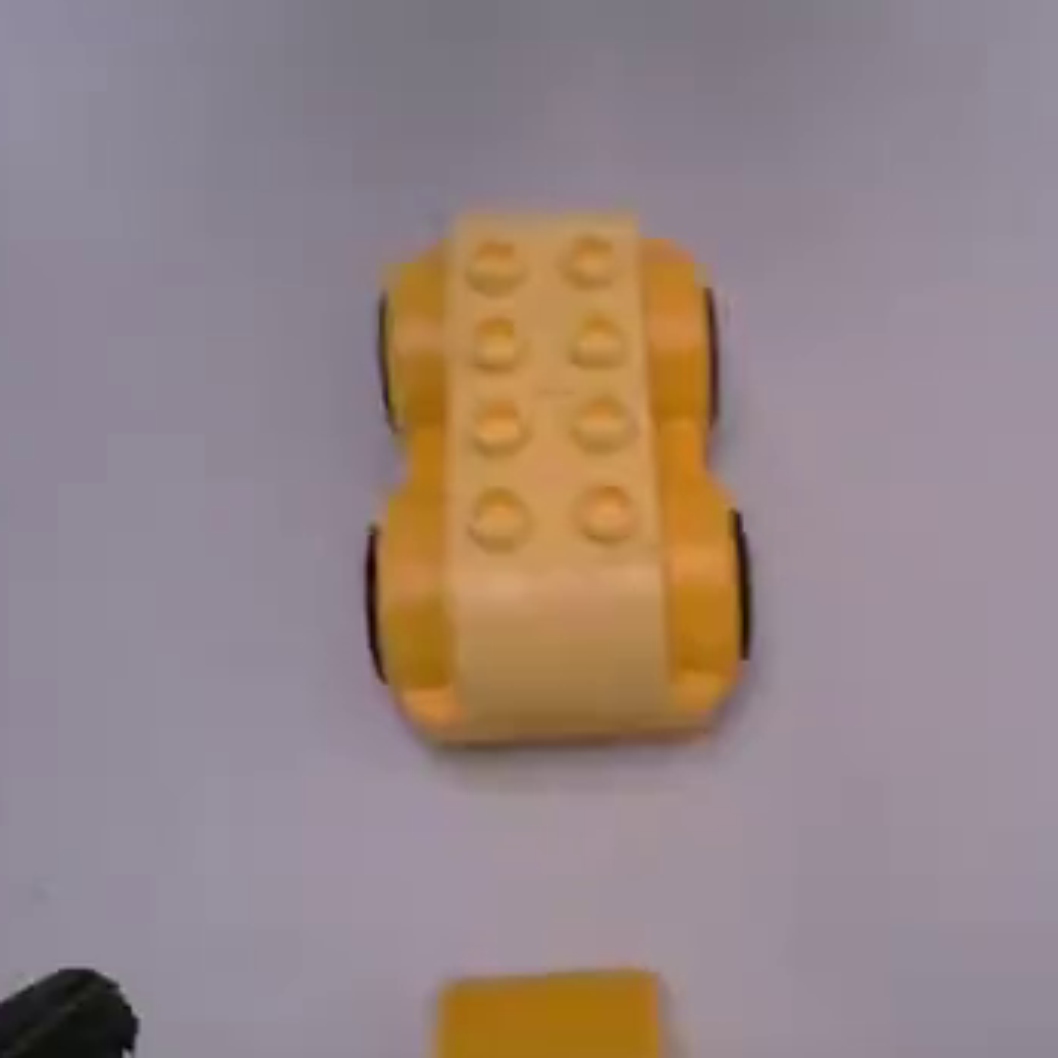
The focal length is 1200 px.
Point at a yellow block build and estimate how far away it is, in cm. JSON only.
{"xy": [554, 548], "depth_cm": 18.0}
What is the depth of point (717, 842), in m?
0.199
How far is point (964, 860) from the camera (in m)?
0.200
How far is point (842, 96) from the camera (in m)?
0.276
